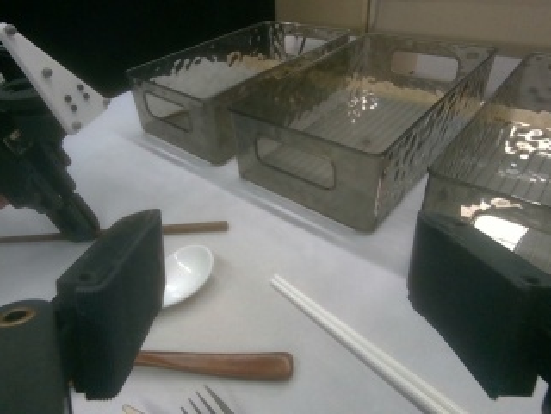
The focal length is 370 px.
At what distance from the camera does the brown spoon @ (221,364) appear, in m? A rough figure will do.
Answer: 0.22
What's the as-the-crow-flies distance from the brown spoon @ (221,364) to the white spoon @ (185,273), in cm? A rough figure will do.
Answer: 8
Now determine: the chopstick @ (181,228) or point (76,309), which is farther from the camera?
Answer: chopstick @ (181,228)
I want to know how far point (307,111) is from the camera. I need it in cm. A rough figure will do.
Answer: 44
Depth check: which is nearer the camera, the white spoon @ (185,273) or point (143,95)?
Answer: white spoon @ (185,273)
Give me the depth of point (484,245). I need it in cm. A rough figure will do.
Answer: 8
